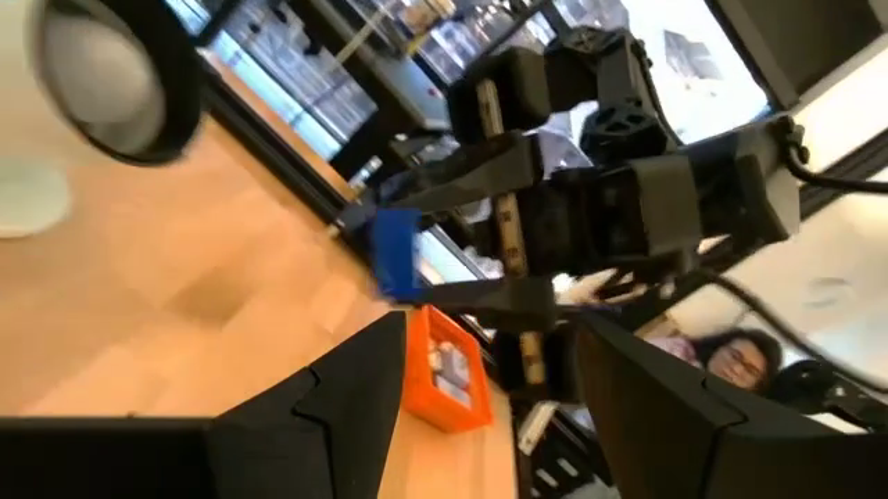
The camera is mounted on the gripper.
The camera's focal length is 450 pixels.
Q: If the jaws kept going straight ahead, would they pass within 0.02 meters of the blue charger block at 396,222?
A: no
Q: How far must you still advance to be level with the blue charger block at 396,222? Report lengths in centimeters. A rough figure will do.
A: The axial distance from the jaws to the blue charger block at 396,222 is 8 centimeters.
